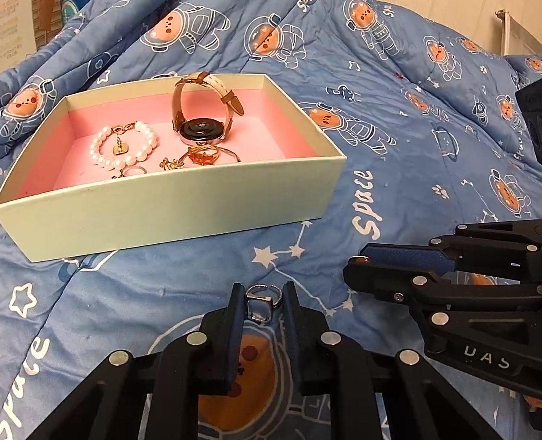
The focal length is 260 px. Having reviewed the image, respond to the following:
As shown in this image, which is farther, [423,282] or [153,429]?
[423,282]

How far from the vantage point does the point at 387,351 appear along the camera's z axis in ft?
0.371

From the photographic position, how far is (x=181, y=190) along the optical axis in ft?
0.376

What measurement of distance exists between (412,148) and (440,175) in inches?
1.81

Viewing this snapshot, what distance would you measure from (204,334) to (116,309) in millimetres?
62

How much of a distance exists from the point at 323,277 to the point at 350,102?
281mm

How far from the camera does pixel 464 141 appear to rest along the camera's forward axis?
29.5 centimetres

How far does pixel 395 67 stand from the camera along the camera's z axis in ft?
1.297

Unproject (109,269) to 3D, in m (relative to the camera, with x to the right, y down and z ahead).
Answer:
(-0.089, 0.027, 0.120)

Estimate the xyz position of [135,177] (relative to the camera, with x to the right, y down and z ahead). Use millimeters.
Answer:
(-59, -18, 100)

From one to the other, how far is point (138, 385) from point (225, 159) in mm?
171

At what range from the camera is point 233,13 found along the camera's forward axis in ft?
0.867

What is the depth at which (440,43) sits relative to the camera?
14.45 inches

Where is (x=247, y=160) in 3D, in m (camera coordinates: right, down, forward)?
(-0.019, -0.048, 0.202)

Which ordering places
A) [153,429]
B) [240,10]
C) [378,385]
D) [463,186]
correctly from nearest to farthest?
[153,429] → [378,385] → [463,186] → [240,10]

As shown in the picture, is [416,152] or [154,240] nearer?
[154,240]

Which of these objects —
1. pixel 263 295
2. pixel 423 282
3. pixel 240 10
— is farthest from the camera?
pixel 240 10

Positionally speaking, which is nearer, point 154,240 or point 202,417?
point 202,417

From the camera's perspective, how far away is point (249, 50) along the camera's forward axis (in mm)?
310

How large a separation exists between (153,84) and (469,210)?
0.338 meters

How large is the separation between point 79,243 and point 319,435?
0.153m

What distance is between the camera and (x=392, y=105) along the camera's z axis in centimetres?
35.4

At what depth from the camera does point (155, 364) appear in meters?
0.068
